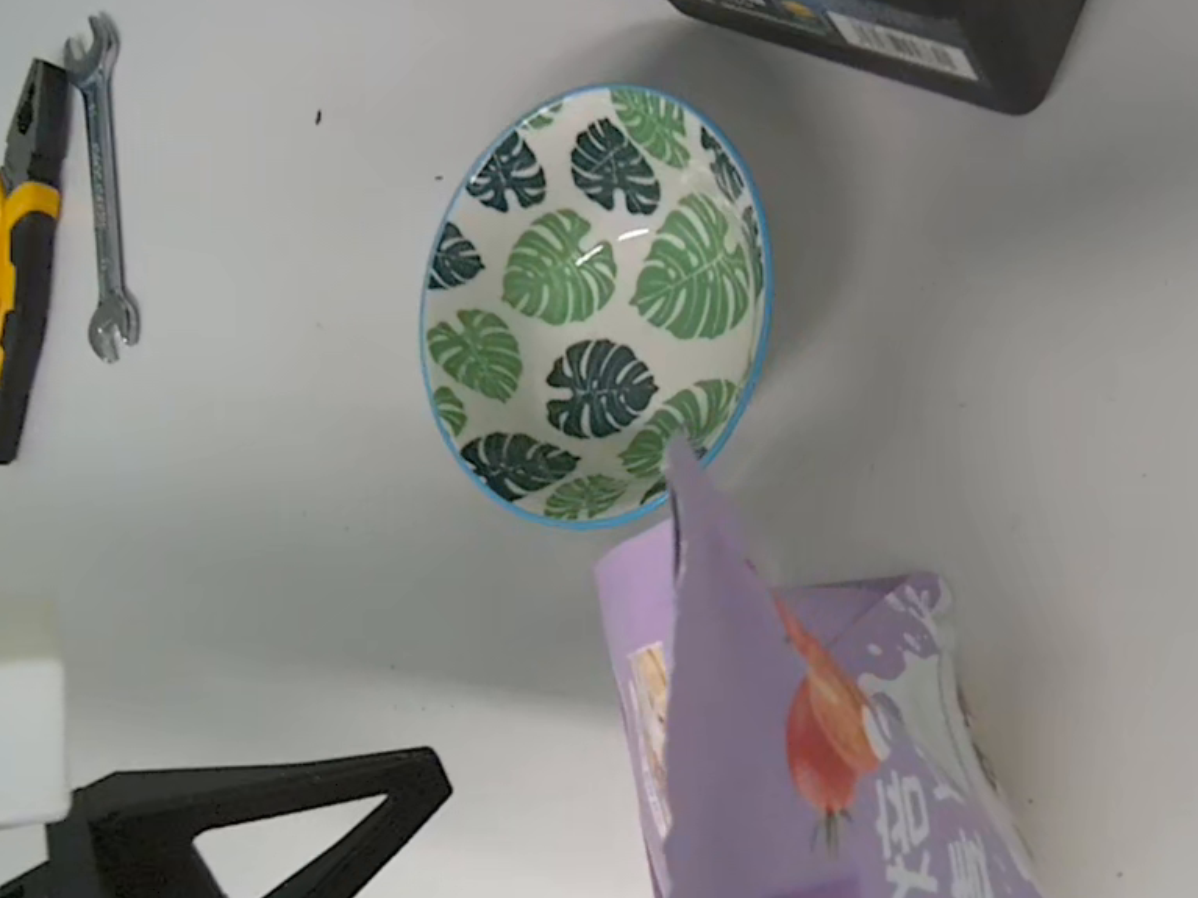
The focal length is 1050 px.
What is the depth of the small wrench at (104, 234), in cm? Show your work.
Real span ≈ 15.2 cm
Edge pixels: (89, 20), (114, 361)
Span in the image = √((114 − 89)² + (361 − 20)²) = 342 px
Distance from the camera = focal length × real span ÷ span in the image = 1050 × 15.2 ÷ 342 = 46.7 cm
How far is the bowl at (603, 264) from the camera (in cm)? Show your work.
Real span ≈ 11.3 cm
Edge pixels: (421, 298), (771, 313)
Span in the image = √((771 − 421)² + (313 − 298)²) = 350 px
Distance from the camera = focal length × real span ÷ span in the image = 1050 × 11.3 ÷ 350 = 33.9 cm
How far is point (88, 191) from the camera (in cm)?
49.1
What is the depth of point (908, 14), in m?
0.264
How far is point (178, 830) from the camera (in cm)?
25.1
